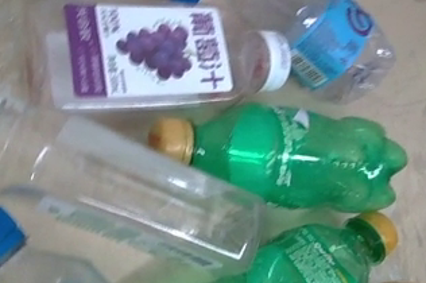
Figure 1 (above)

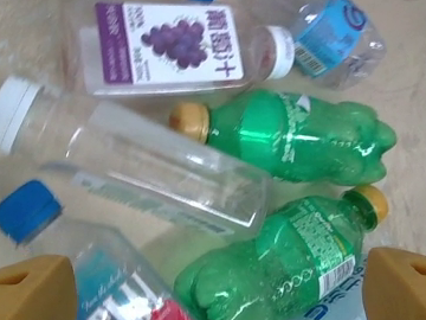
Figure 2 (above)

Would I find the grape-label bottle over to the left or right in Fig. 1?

Left.

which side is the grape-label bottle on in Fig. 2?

Left.

